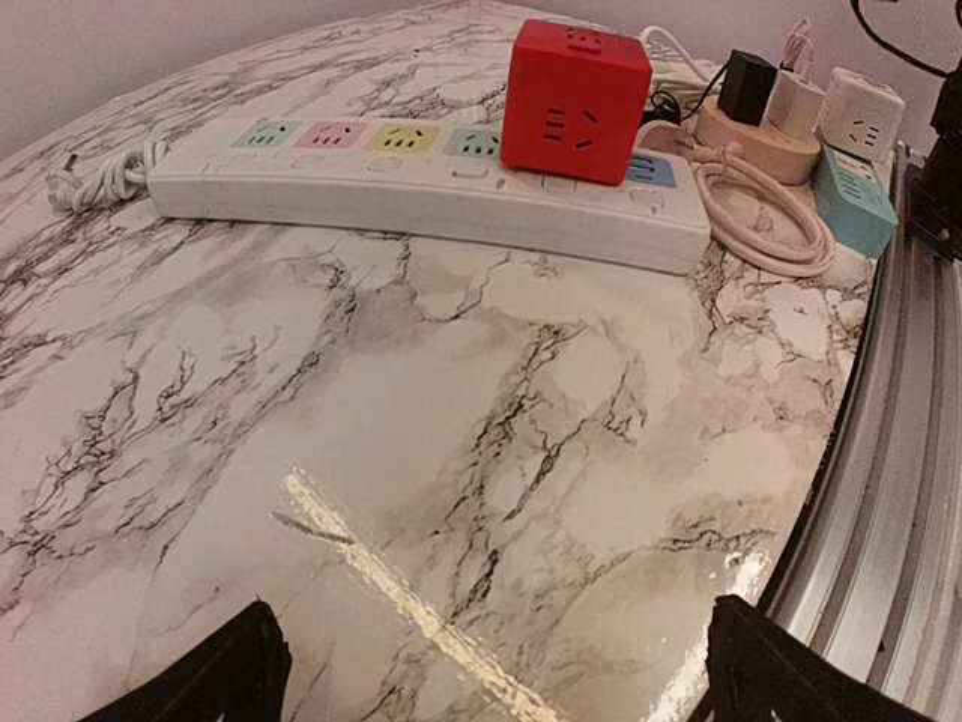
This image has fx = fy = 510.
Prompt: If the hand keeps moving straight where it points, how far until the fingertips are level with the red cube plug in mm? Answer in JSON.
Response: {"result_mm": 152}

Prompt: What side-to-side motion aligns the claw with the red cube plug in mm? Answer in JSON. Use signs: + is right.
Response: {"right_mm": 35}

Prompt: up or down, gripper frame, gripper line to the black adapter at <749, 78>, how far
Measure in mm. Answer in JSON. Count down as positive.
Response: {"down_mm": -155}

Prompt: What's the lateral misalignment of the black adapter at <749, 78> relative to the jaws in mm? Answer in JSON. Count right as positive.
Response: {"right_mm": 180}

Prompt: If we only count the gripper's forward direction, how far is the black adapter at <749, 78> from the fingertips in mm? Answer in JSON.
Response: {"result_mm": 283}

